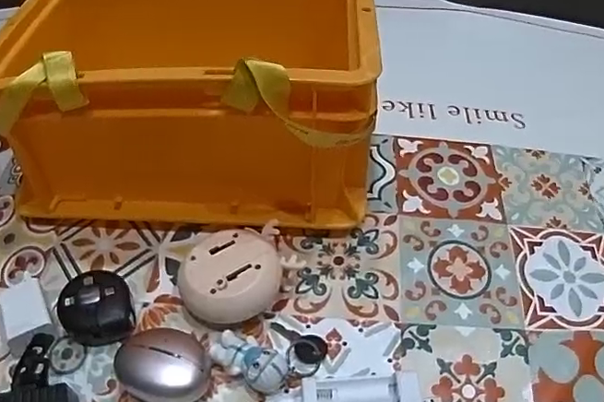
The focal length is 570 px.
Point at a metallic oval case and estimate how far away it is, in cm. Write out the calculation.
Position in the image: (162, 370)
Endpoints: (113, 368), (210, 368)
Apparent size = 210 − 113 = 97 px
Physical size ≈ 6.2 cm
Distance = focal length × physical size / apparent size = 570 × 6.2 / 97 = 36.4 cm
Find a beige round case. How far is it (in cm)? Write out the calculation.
Position in the image: (228, 277)
Endpoints: (180, 296), (280, 256)
Apparent size = √((280 − 180)² + (296 − 256)²) = 108 px
Physical size ≈ 7.2 cm
Distance = focal length × physical size / apparent size = 570 × 7.2 / 108 = 38.0 cm
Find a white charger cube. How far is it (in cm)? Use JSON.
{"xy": [20, 310], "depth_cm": 37.8}
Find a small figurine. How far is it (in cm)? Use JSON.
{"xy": [255, 362], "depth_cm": 34.5}
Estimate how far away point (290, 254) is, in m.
0.427
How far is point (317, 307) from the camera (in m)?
0.397
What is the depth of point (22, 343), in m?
0.371
